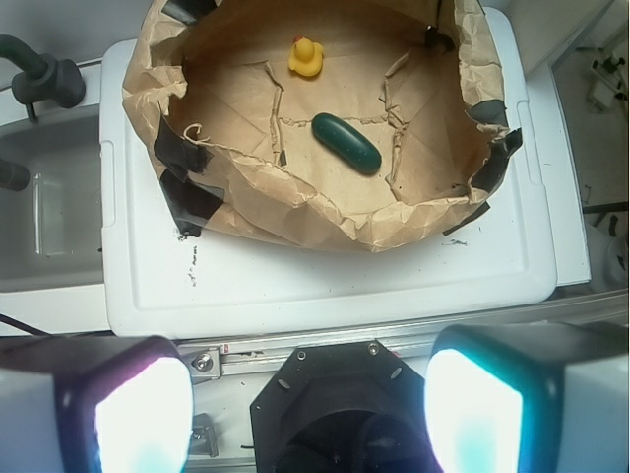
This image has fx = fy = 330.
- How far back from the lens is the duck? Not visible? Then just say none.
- 28.3 cm
